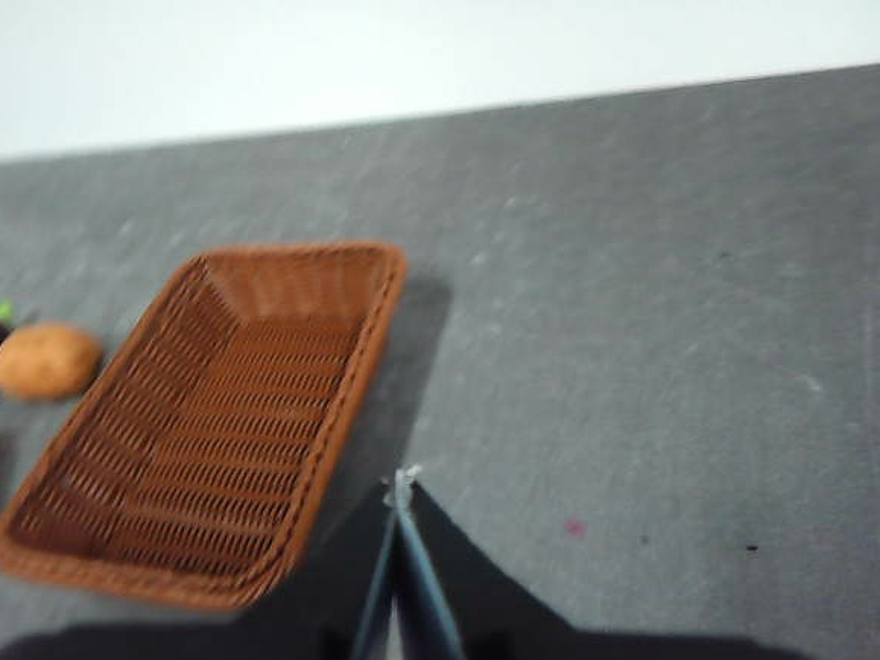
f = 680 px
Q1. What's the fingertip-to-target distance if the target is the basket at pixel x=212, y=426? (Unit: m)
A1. 0.382 metres

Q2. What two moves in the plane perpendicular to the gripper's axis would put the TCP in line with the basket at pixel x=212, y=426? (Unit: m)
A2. left 0.137 metres / down 0.147 metres

